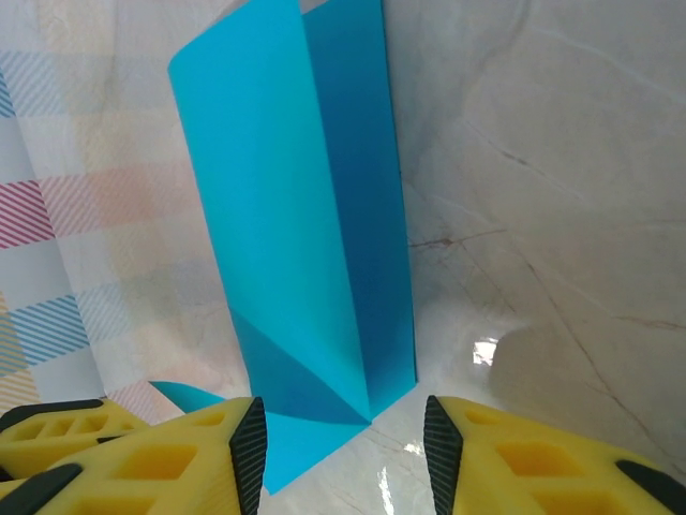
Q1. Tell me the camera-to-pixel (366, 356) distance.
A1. 11.2 centimeters

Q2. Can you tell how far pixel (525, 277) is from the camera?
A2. 8.2 centimeters

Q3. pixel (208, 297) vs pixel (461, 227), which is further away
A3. pixel (208, 297)

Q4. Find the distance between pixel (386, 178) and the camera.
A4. 9.8 centimeters

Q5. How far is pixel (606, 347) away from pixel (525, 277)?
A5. 1.8 centimeters

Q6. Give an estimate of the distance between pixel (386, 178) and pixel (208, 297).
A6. 13.9 centimeters

